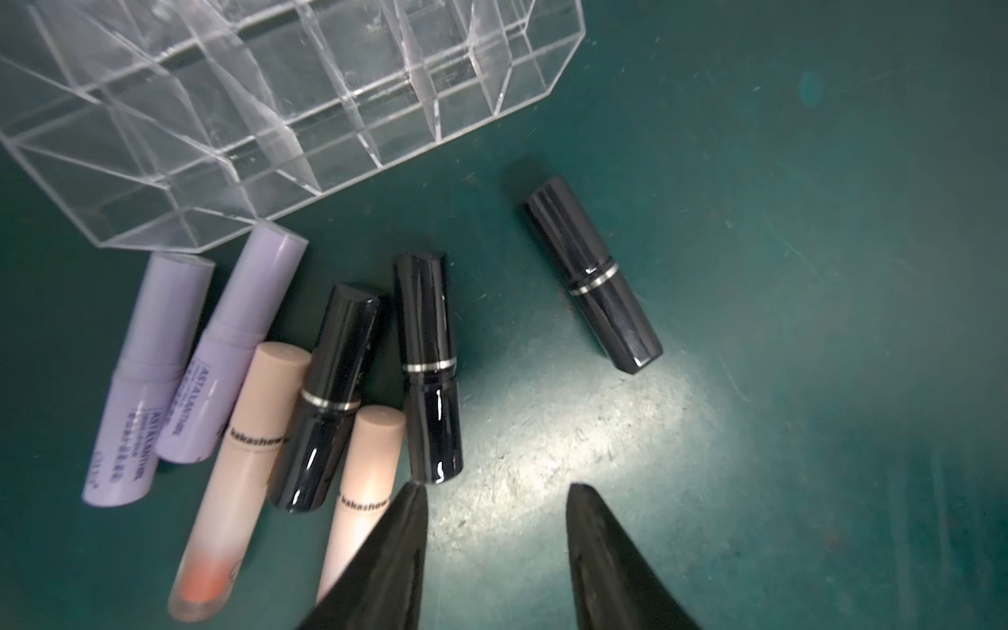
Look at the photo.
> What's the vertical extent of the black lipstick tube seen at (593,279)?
I'd say 0.020 m.
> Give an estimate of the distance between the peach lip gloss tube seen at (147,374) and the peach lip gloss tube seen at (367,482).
About 0.080 m.
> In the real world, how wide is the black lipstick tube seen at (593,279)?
My estimate is 0.020 m.
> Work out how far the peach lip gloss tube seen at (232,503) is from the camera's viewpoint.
I'd say 0.124 m.
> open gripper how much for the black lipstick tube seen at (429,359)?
About 0.019 m.
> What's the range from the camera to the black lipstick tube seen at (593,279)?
Approximately 0.129 m.
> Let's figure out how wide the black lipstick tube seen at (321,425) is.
That'd be about 0.019 m.
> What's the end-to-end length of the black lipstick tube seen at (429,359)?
Estimated 0.079 m.
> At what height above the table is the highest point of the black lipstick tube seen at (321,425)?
It reaches 0.016 m.
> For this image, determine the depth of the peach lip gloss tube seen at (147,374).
0.117 m or so.
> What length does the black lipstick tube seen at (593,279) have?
That's around 0.072 m.
